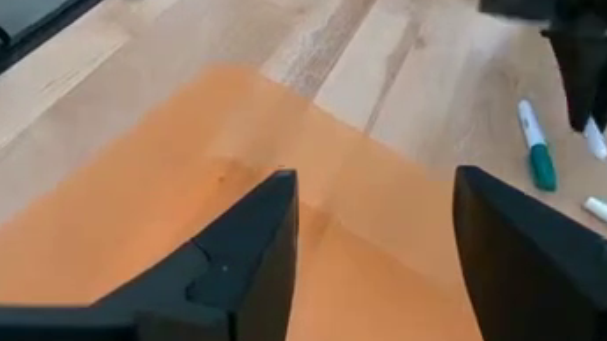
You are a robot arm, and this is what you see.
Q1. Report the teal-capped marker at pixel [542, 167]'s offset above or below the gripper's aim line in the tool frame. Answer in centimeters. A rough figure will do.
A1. down by 13

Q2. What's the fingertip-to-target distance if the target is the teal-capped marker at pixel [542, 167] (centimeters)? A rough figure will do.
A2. 33

